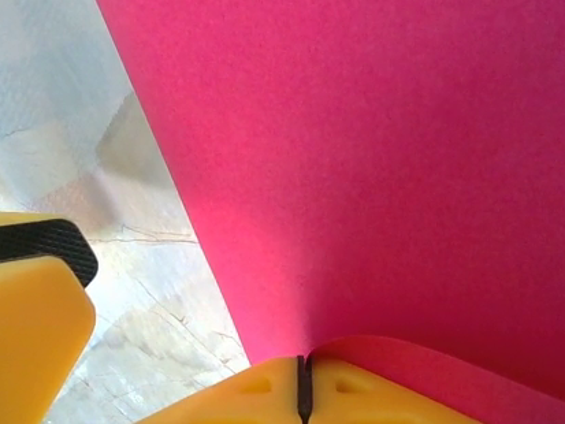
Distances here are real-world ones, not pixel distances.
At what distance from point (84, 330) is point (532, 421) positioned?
71 mm

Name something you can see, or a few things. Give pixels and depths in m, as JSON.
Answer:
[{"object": "pink paper", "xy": [441, 101], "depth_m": 0.056}]

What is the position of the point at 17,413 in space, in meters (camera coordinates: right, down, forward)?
(-0.039, 0.030, 0.082)

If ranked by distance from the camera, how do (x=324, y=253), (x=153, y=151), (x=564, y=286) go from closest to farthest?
(x=564, y=286), (x=324, y=253), (x=153, y=151)

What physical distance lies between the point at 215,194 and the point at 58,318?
0.108ft

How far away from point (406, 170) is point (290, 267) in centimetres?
3.0

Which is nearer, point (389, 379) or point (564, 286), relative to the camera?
point (564, 286)

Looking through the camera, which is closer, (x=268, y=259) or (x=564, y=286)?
(x=564, y=286)

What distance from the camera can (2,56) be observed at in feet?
0.42

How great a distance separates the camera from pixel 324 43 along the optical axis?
0.202 ft

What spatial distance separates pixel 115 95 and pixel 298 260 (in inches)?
1.98

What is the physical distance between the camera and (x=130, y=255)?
0.442ft

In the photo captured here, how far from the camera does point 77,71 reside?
109 mm

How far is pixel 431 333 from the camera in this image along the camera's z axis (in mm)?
72

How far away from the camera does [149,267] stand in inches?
5.17

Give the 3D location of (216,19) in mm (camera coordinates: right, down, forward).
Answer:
(-9, -26, 71)

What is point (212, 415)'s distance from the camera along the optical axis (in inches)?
2.84

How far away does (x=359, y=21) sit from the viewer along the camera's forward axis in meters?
0.06
